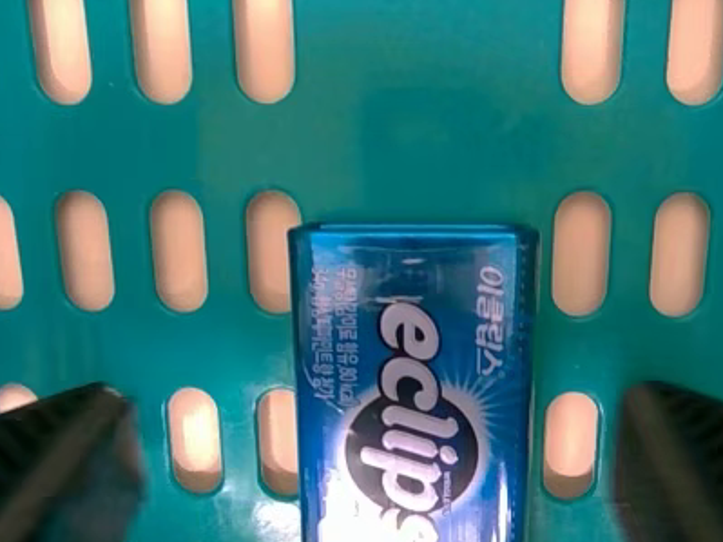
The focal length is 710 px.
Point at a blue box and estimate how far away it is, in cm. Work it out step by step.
Location: (414, 314)
Opposite edges: (299, 446), (528, 446)
Size in pixels = 528 - 299 = 229 px
True size ~ 3.8 cm
Distance = focal length * true size / size in pixels = 710 * 3.8 / 229 = 11.8 cm
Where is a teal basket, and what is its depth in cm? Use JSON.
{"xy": [430, 111], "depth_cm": 12.5}
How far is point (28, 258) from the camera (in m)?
0.133
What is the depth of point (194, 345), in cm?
13.7
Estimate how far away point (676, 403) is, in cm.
11.6
